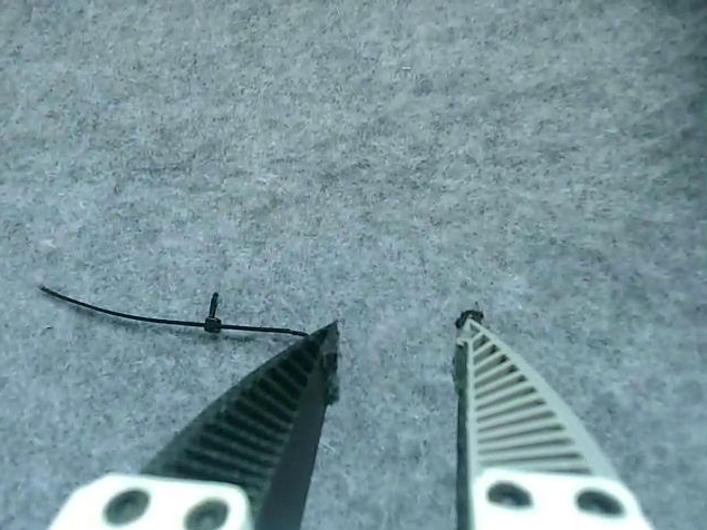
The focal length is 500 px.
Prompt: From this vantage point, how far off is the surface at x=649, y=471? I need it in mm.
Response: 140 millimeters.

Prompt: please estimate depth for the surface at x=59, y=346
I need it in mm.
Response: 185 millimeters.

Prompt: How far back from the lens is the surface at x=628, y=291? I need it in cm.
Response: 15 centimeters.

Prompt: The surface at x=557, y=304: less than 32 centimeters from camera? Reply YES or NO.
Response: YES.

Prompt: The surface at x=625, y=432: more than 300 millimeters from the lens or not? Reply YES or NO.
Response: NO.

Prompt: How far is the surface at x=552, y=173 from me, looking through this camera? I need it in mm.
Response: 165 millimeters.

